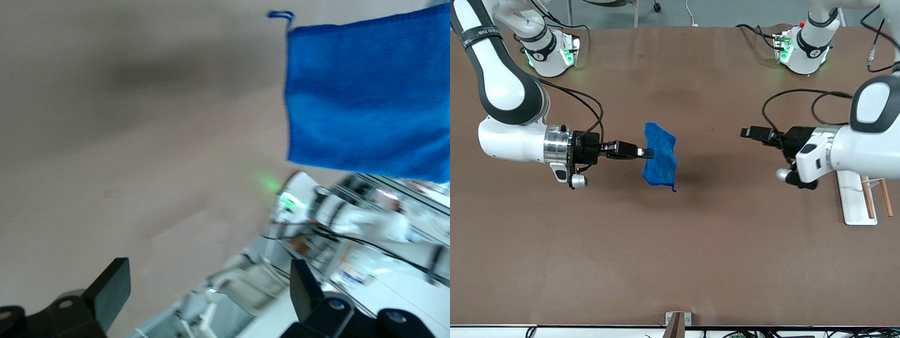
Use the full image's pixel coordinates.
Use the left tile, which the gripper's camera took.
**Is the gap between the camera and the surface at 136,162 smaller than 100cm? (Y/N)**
Y

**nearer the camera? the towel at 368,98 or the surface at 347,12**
towel at 368,98

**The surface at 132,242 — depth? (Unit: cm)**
59.4

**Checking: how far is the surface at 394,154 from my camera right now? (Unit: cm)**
33.5

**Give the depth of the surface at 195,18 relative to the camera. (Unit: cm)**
44.3

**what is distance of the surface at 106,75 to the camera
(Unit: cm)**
39.2

